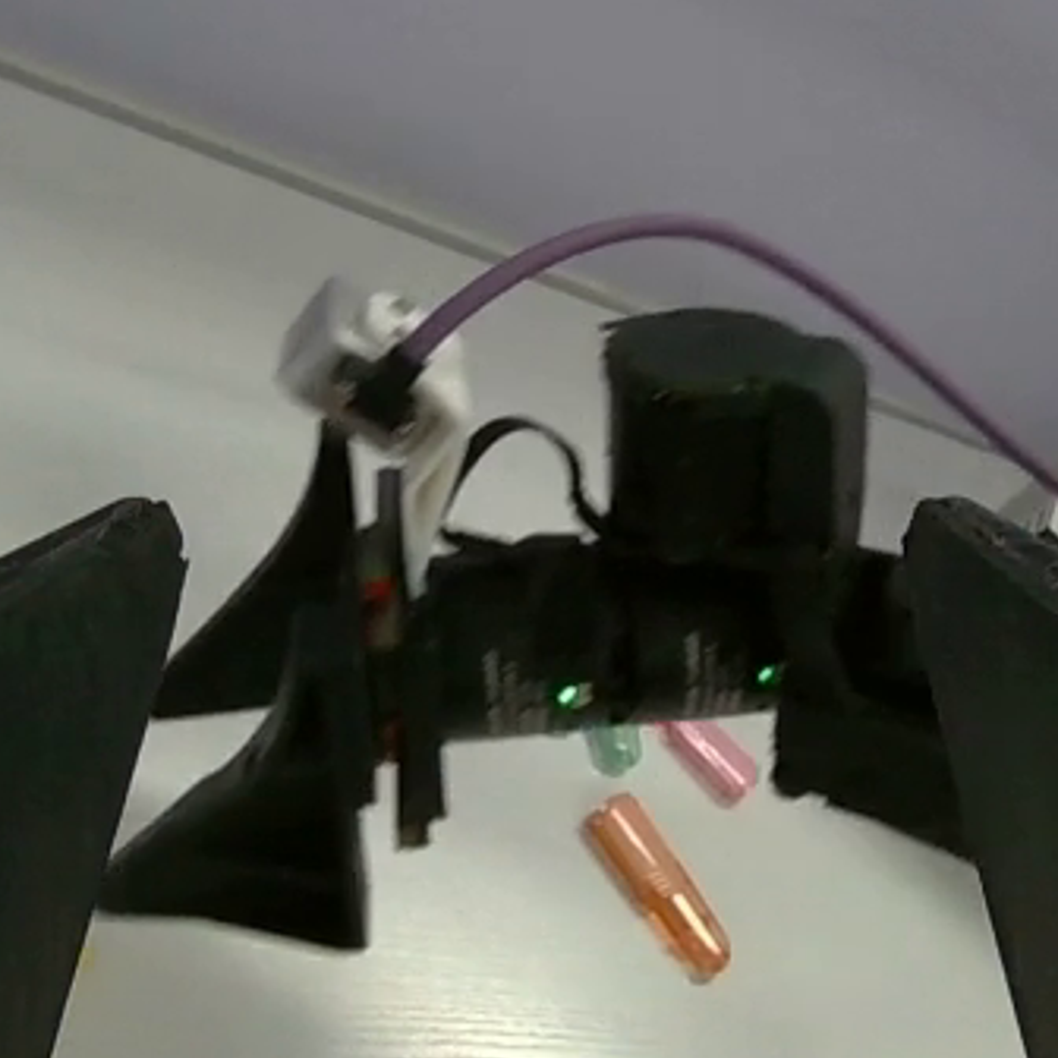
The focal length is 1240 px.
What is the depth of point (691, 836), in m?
0.57
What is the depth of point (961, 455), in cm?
98.3
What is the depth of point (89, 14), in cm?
70.9
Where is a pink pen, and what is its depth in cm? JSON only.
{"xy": [716, 760], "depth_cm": 59.8}
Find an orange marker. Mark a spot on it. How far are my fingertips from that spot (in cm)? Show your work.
Where the fingertips would meet: at (539, 520), depth ≈ 14.9 cm
Orange marker: at (625, 832), depth ≈ 53.8 cm
Ahead = object depth - fingertip depth = 53.8 - 14.9 = 38.9 cm
Right of the fingertips ≈ 2.2 cm
Down from the fingertips ≈ 17.9 cm
Total distance = √(ahead² + right² + down²) = √(38.9² + 2.2² + 17.9²) = 42.9 cm
